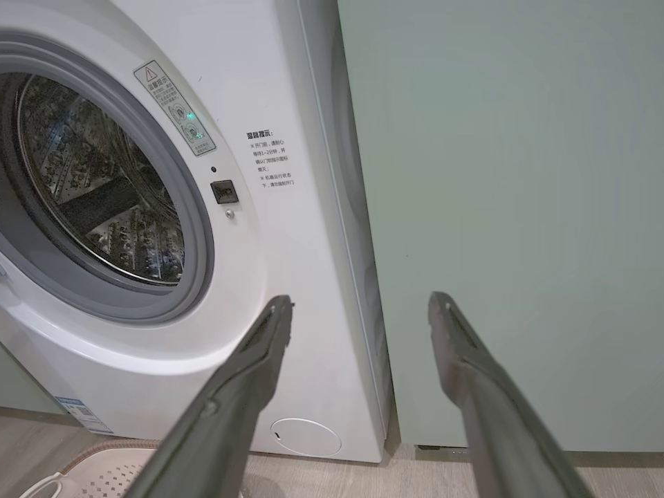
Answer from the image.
Which of the spot at pixel (490, 416) or the spot at pixel (152, 69) is the shorter distance from the camera?

The nearer one is the spot at pixel (490, 416).

Tell me by how much the spot at pixel (499, 351) is farther from the camera than the spot at pixel (617, 270).

Estimated 7.5 centimeters.

Guess how far the spot at pixel (593, 343) is from the lens.

That's 32.6 centimeters.

How far is the spot at pixel (335, 39) from where the picture was taken?

It's about 24.3 centimeters away.

Give me the depth of the spot at pixel (470, 159).

Estimated at 25.8 centimeters.

Straight-line distance, the spot at pixel (593, 343) to the spot at pixel (490, 416)?

Close to 36.2 centimeters.

